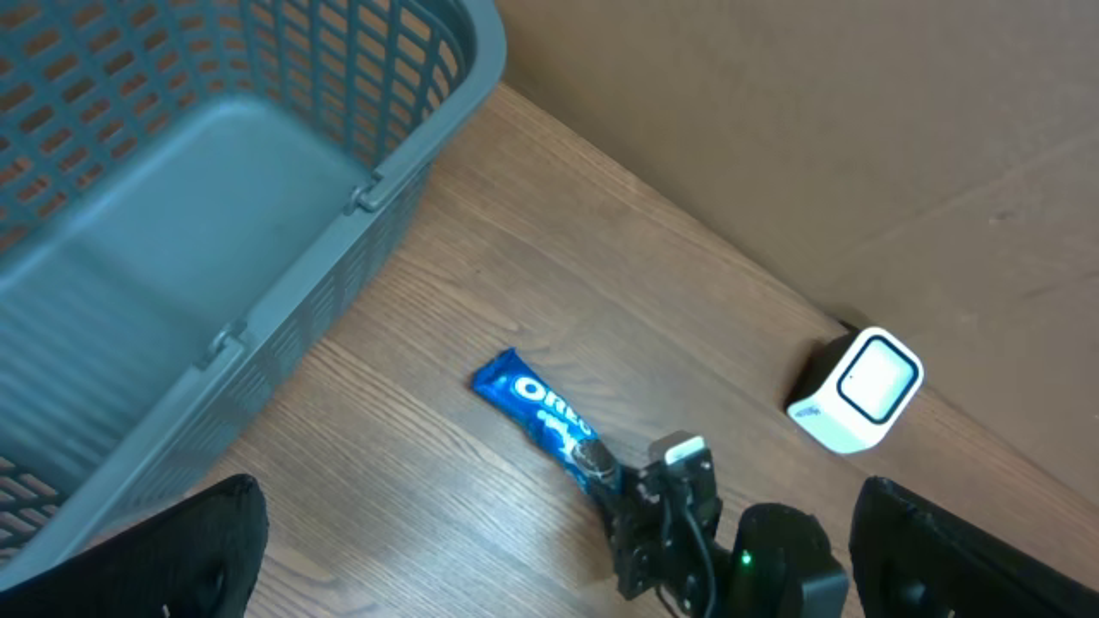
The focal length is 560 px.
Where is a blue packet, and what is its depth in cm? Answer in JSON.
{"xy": [509, 385], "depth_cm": 53.1}
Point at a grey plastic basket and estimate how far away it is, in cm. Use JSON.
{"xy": [227, 129], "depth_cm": 54.8}
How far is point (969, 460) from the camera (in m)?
0.714
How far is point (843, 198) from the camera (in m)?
0.579
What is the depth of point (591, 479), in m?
0.517
